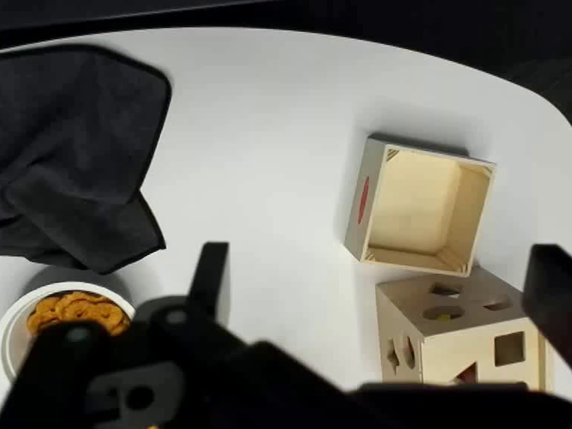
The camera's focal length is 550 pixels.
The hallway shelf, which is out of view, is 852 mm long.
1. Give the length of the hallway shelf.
The hallway shelf is 852 mm long.
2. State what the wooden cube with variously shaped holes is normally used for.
Sorting shapes as a toy.
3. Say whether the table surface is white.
Yes, it's white.
4. What is the depth value of the open wooden box at (417, 206), in centimeters?
66.2
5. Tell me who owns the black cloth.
Can't tell from the photo.
